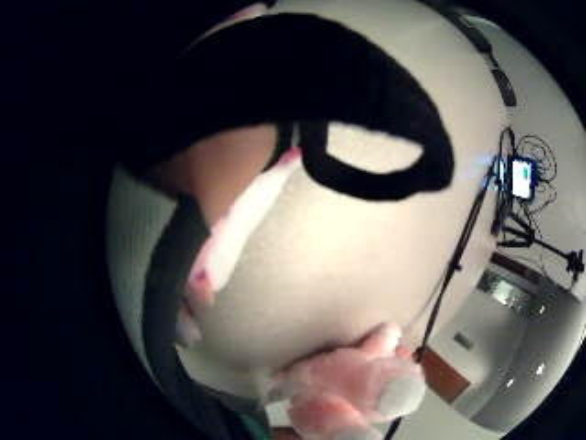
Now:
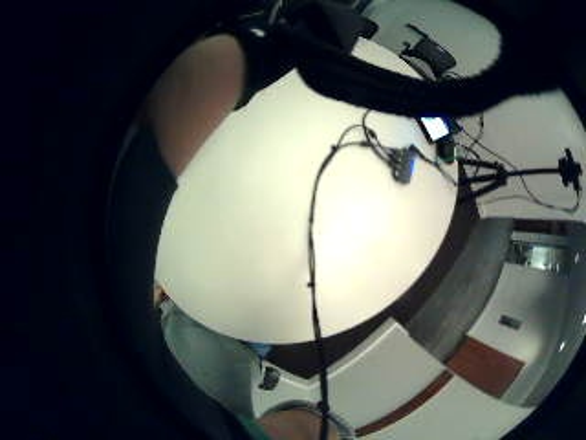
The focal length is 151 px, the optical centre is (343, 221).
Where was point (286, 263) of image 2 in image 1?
[402, 334]
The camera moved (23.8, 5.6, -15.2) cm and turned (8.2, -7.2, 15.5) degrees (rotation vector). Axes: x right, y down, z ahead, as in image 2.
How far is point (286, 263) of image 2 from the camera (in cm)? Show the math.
In image 1: (402, 334)
Lens distortion: too large to triangulate
Depth ≈ 26.5 cm
